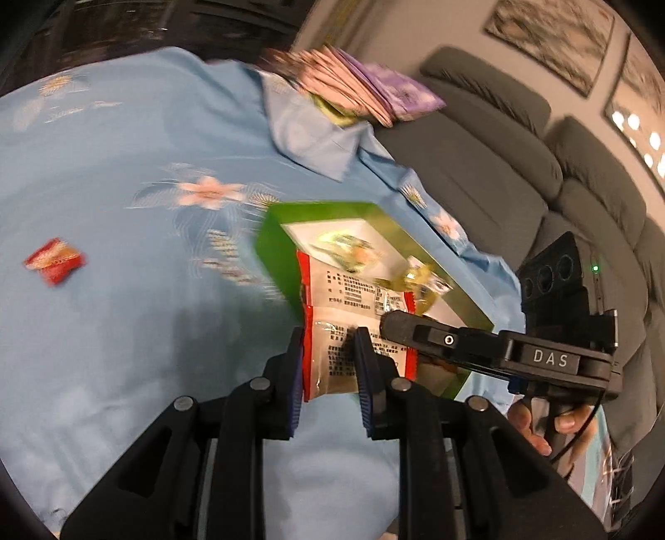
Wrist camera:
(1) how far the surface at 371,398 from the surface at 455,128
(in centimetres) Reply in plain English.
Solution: approx 89.3 cm
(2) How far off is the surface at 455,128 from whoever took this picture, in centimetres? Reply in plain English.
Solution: It's roughly 68.3 cm from the lens.
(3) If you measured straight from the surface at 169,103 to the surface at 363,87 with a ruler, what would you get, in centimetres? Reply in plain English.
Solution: Around 52.8 cm.
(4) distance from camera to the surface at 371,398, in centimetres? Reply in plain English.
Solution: The surface at 371,398 sits about 7.7 cm away.
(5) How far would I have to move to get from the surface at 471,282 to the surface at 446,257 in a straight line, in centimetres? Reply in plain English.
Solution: About 8.7 cm apart.
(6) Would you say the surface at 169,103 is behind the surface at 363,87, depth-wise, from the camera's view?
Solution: No
